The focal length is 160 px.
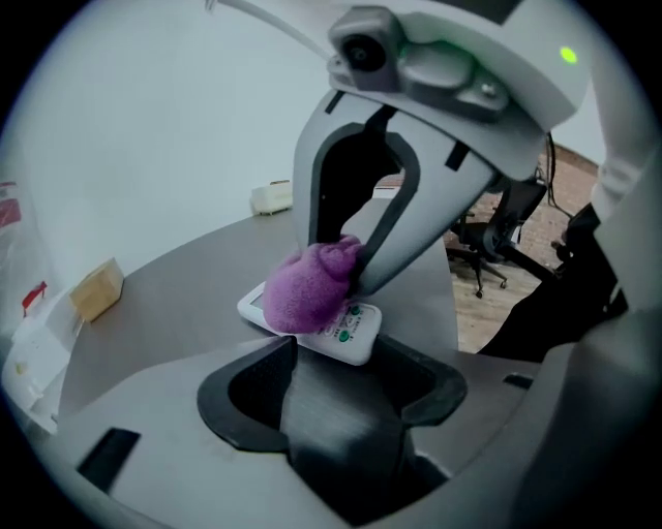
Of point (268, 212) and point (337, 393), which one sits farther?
point (268, 212)

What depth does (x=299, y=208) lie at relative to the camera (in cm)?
10.8

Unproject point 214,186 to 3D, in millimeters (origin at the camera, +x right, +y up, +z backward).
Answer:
(-497, 320, -524)

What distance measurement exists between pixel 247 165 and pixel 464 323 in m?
1.567

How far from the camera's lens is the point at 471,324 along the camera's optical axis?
0.791m

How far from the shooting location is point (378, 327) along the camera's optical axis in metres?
0.099

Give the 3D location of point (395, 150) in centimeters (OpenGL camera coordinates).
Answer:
(3.5, 6.2, -7.2)

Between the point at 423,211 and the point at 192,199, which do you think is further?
the point at 192,199

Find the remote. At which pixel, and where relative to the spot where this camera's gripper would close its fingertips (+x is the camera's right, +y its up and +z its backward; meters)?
(348, 329), offset (0.002, 0.008, 0.009)

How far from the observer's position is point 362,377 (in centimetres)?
9.2

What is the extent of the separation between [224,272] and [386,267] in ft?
0.874

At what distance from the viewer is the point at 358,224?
0.389 meters

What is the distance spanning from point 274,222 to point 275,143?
57.6 cm

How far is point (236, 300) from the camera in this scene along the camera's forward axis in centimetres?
17.4

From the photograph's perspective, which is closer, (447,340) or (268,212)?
(447,340)

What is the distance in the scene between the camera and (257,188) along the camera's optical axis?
610 millimetres

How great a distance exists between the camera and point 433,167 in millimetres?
64

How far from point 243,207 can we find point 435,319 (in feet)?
2.671
